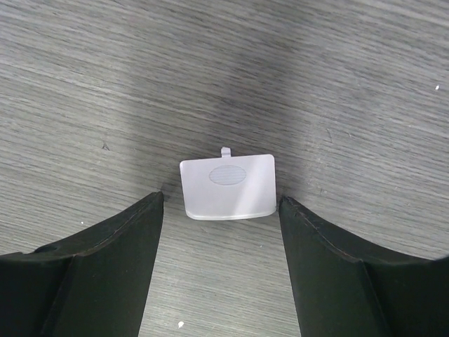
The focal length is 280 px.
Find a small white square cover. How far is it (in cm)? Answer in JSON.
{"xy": [228, 187], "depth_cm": 14.2}
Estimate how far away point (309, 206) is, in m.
0.151
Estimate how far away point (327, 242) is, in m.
0.084
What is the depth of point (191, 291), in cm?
17.6
